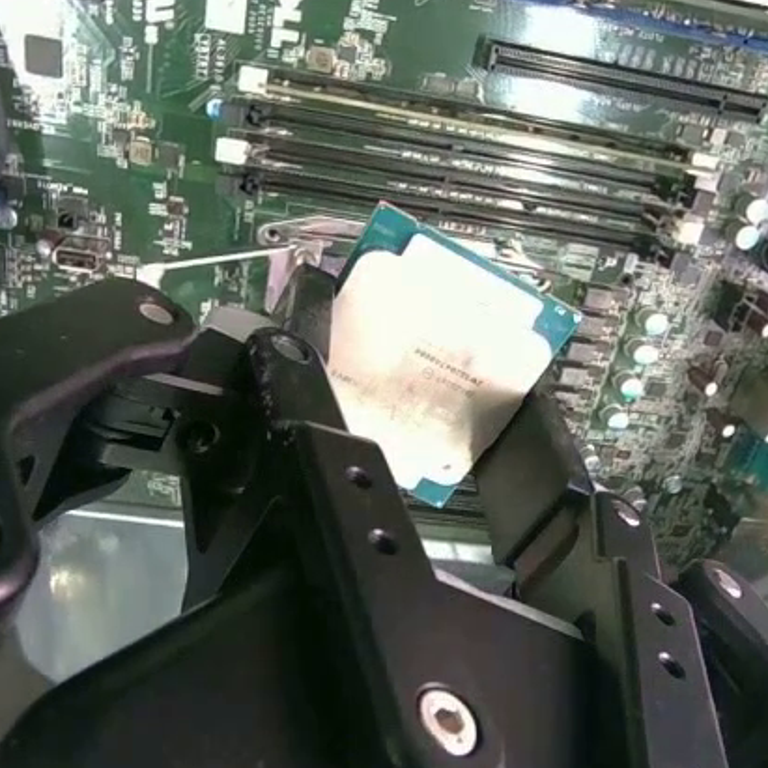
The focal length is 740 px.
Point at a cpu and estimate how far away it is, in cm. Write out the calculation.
Location: (436, 367)
Opposite edges: (332, 309), (515, 414)
Apparent size = √((515 - 332)² + (414 - 309)²) = 211 px
Real size ≈ 4.1 cm
Depth = focal length × real size / apparent size = 740 × 4.1 / 211 = 14.4 cm
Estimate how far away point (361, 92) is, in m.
0.231
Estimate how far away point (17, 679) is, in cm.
6.3
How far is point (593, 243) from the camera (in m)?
0.258
